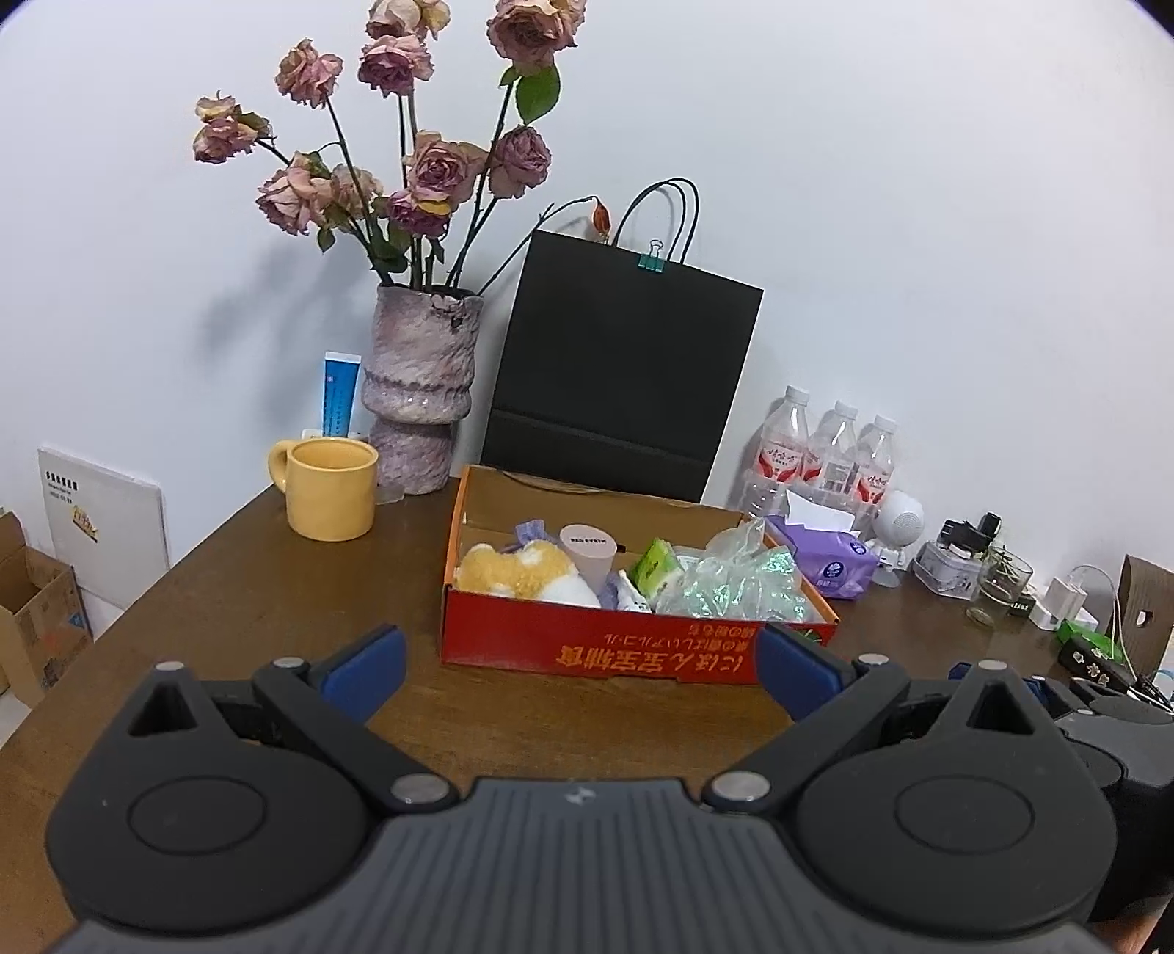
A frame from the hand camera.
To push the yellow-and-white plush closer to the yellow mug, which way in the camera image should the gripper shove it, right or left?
left
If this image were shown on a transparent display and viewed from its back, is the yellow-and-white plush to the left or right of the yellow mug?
left
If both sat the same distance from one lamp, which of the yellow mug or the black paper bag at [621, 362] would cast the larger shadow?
the black paper bag
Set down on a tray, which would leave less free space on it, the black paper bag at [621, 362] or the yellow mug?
the black paper bag
